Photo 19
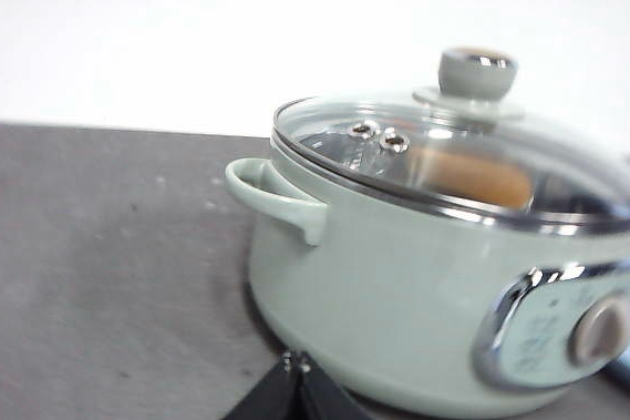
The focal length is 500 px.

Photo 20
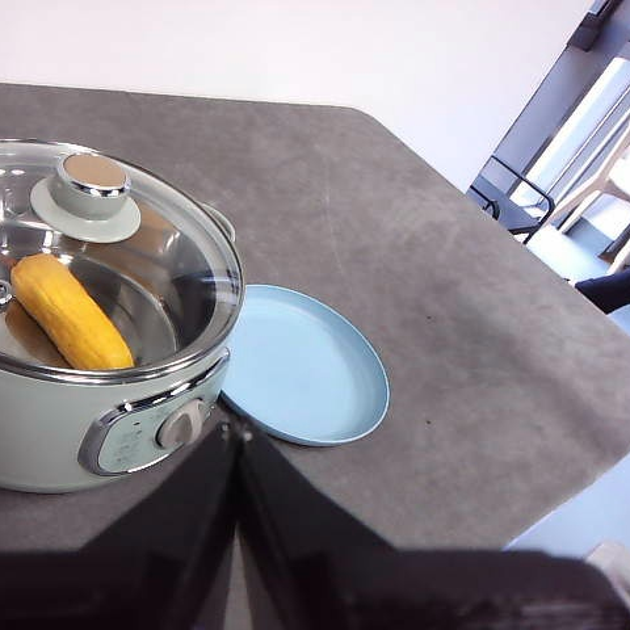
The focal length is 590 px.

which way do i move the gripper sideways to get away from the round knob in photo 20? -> Right
